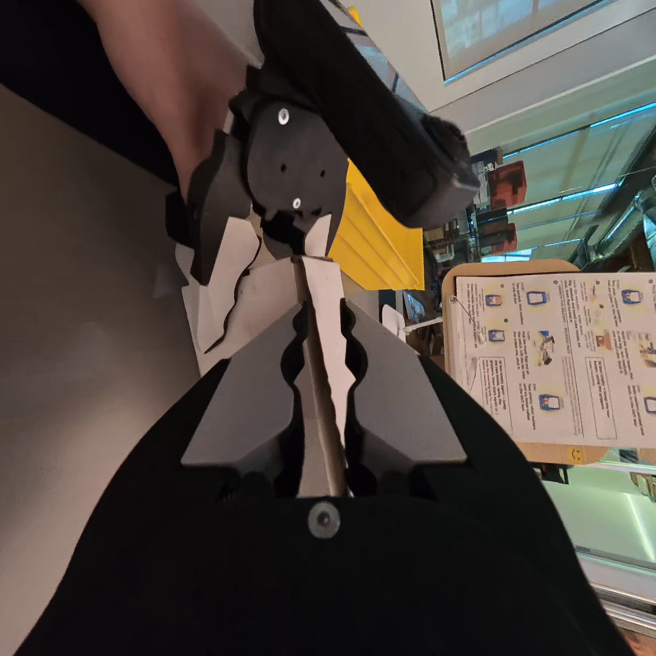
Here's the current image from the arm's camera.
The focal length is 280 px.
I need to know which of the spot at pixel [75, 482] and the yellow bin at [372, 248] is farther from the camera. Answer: The yellow bin at [372, 248], I'd say.
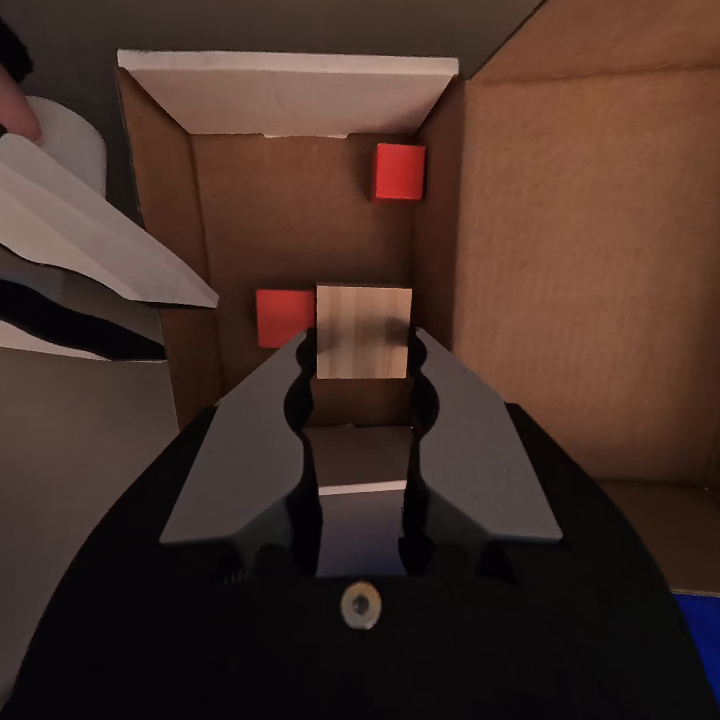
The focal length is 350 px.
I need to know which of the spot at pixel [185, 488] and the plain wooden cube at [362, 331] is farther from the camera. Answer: The plain wooden cube at [362, 331], I'd say.
